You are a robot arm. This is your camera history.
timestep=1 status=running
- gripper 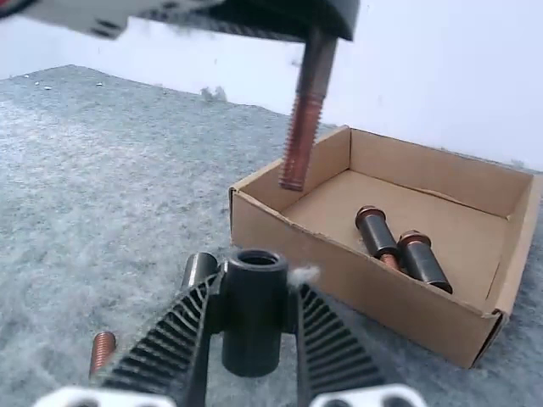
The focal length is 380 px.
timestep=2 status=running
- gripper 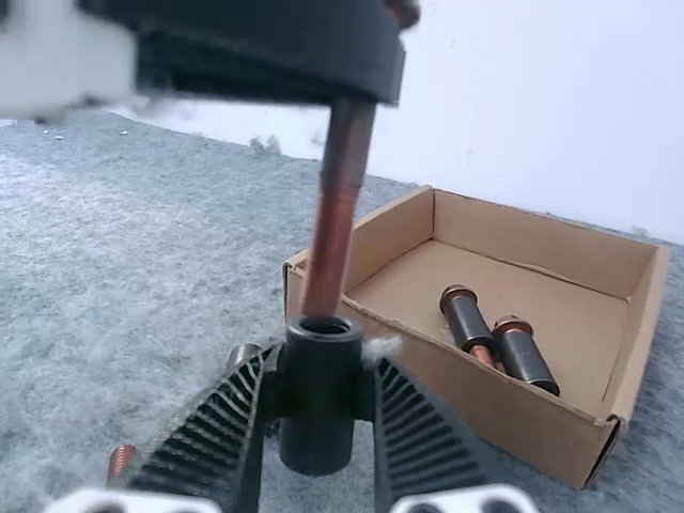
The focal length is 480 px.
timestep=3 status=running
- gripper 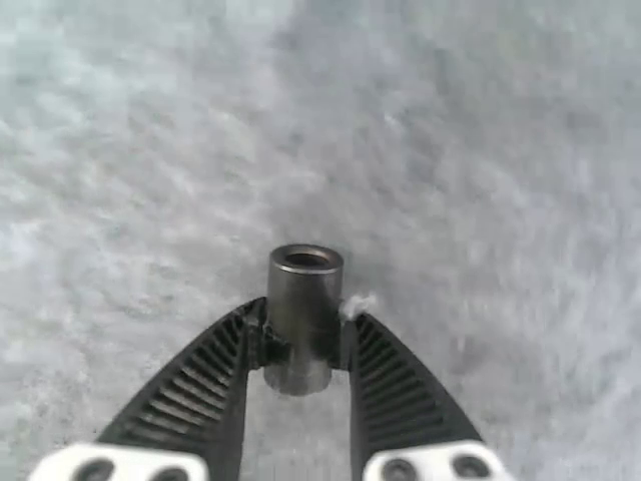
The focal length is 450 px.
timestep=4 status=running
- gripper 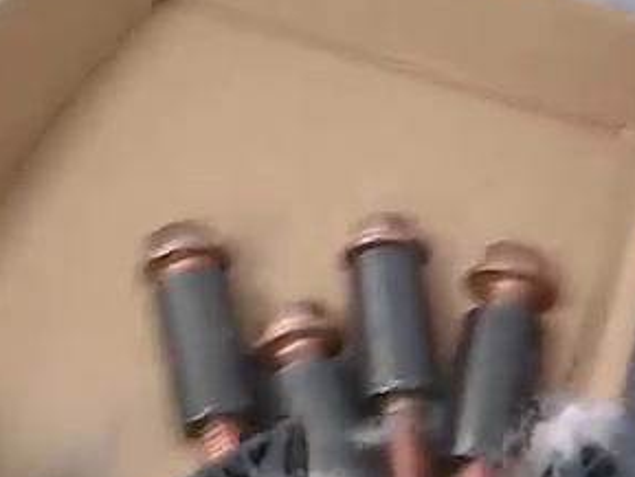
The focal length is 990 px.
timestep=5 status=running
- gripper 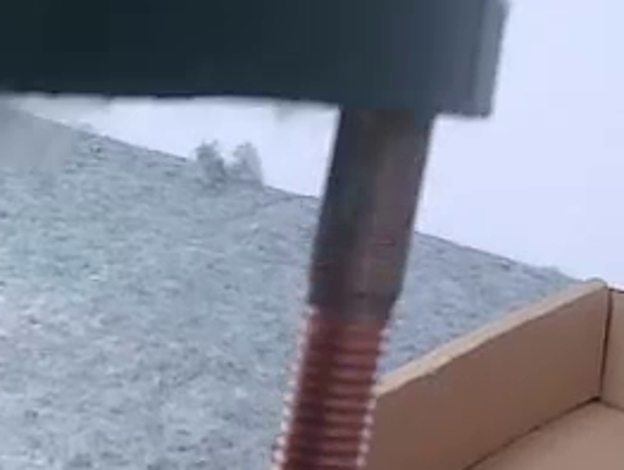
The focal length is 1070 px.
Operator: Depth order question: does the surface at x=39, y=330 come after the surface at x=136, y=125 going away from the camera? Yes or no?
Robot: No
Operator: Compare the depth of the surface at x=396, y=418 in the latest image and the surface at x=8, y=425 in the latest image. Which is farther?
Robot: surface at x=8, y=425 in the latest image
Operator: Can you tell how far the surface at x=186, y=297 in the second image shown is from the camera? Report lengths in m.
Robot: 0.274
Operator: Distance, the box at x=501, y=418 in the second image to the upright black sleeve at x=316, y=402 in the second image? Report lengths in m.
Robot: 0.103
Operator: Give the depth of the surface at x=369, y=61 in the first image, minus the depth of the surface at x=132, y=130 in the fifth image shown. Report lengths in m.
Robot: -0.168
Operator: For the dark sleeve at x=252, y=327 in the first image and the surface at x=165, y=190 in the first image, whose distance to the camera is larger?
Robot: surface at x=165, y=190 in the first image
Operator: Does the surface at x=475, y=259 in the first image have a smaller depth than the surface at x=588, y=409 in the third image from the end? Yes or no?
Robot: No
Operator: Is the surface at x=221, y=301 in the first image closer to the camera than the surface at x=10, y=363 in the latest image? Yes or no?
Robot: Yes
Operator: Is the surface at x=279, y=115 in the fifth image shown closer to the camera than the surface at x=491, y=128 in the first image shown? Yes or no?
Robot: No
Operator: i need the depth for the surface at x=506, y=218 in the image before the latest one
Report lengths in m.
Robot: 0.235
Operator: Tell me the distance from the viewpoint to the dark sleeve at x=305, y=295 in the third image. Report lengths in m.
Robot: 0.105
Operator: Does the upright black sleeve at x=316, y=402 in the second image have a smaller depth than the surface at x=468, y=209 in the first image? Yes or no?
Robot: Yes
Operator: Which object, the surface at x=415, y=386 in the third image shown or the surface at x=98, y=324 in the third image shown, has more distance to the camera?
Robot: surface at x=98, y=324 in the third image shown
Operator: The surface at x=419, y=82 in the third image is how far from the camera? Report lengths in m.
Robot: 0.110
